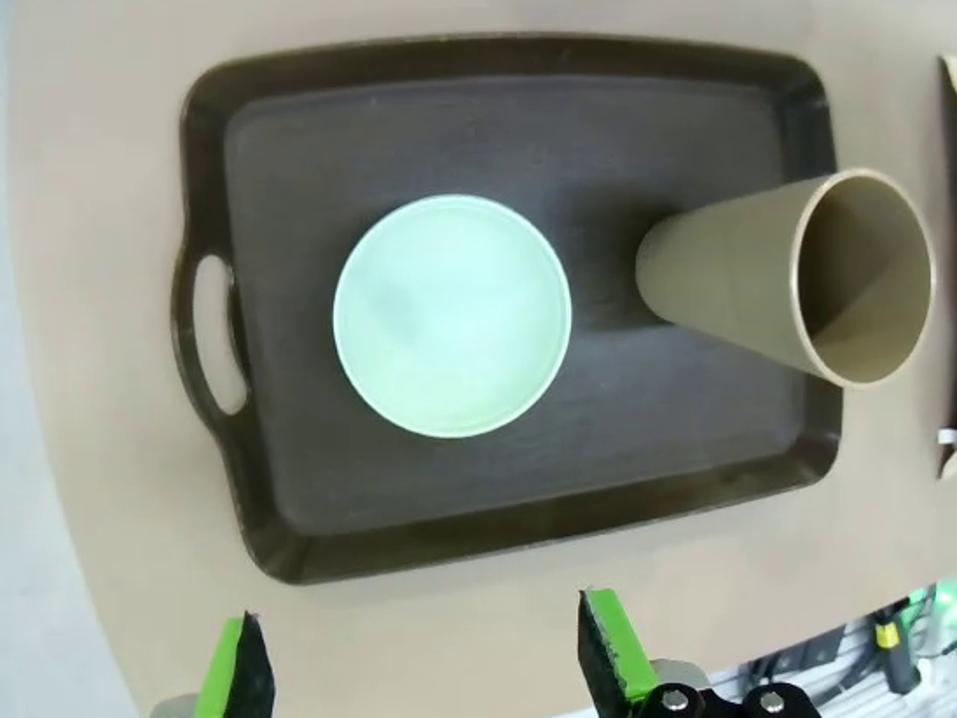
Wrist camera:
Do you know how wide the mint green bowl is? Tell me briefly.
=> Width-wise, the mint green bowl comes in at 0.115 metres.
Estimate how far from the lens the upright tan-brown cup is. Answer in a sentence.
=> The picture puts the upright tan-brown cup at a depth of 0.205 metres.
Checking: how far is the mint green bowl at pixel (451,313) from the dark brown tray at pixel (456,98)? Answer in a sentence.
=> The Euclidean distance from the mint green bowl to the dark brown tray measures 0.122 metres.
